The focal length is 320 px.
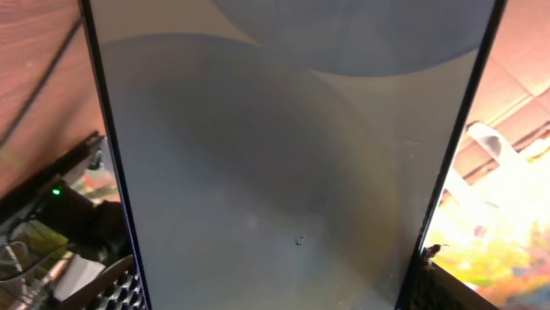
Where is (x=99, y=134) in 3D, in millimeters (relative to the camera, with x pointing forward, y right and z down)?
(594, -331, -39)

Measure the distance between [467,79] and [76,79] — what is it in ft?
1.397

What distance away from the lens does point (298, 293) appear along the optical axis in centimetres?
8.7

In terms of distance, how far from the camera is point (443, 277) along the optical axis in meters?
0.080

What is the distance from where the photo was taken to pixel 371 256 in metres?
0.082

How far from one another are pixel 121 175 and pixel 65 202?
17.95 inches

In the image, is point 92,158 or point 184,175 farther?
point 92,158

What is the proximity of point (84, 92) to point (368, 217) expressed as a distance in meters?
0.453

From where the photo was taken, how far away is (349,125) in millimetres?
68

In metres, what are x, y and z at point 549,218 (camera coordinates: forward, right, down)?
(0.943, 0.781, 0.182)

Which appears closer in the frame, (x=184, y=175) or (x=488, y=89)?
(x=184, y=175)

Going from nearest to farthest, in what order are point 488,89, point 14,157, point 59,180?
point 14,157
point 59,180
point 488,89

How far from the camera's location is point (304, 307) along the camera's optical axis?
0.089 metres

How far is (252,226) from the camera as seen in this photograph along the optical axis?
0.255 feet

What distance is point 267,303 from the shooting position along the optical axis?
88 mm

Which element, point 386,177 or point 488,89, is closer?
point 386,177

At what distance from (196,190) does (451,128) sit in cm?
5.6

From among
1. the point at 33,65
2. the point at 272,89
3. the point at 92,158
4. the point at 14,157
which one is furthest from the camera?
the point at 92,158

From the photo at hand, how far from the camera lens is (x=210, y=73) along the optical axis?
0.063 meters

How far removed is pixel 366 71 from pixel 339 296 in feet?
0.194

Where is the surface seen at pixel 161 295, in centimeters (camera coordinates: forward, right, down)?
(8.6, -3.1, 3.8)

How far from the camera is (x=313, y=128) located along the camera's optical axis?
68 mm
